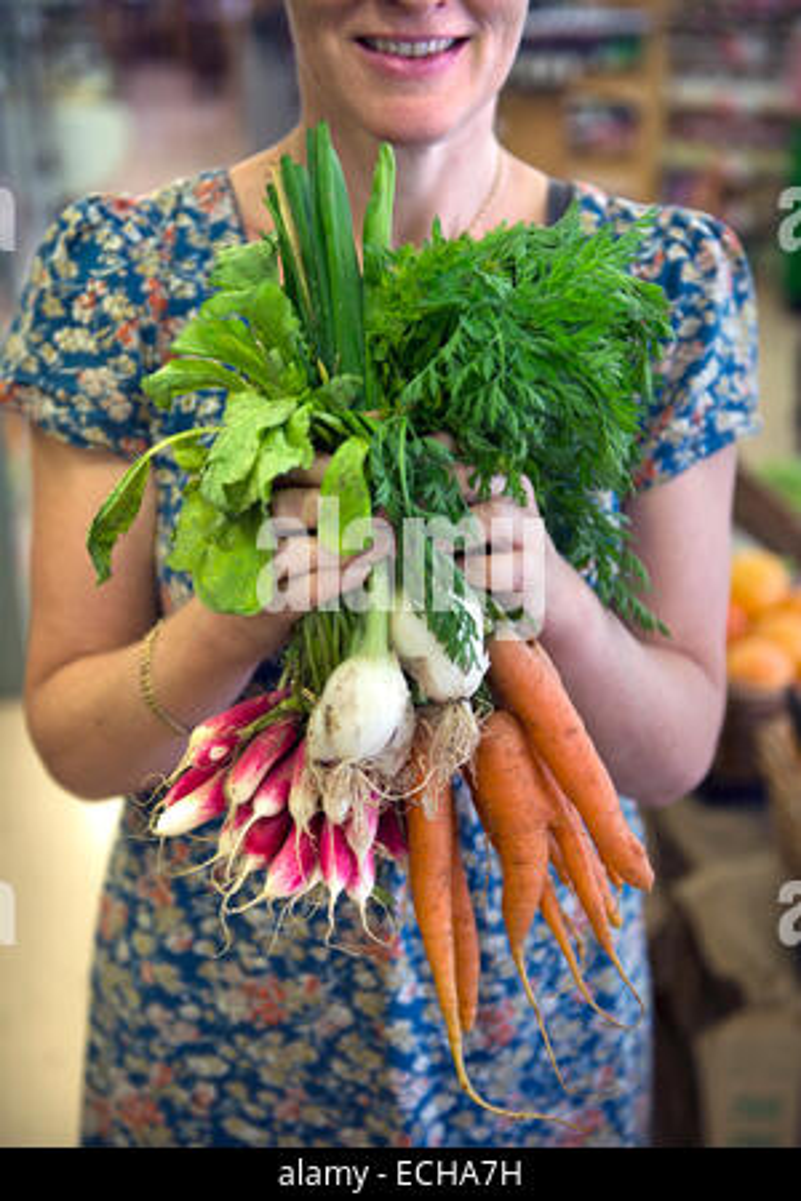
> Width of the bunch of vegetables at x=409, y=631 greater than 11 cm?
Yes
> What is the depth value of the gold bracelet at x=148, y=684 (centimeters)?
Roughly 89.0 cm
> please estimate depth for the carrot at x=441, y=911
Use centimeters.
Roughly 90.7 cm
> Estimate the actual length of the bunch of vegetables at x=409, y=631. Use centimeters.
Roughly 44.7 cm
> Work out how long the carrot at x=441, y=911 is. Use centimeters.
Roughly 19.4 cm
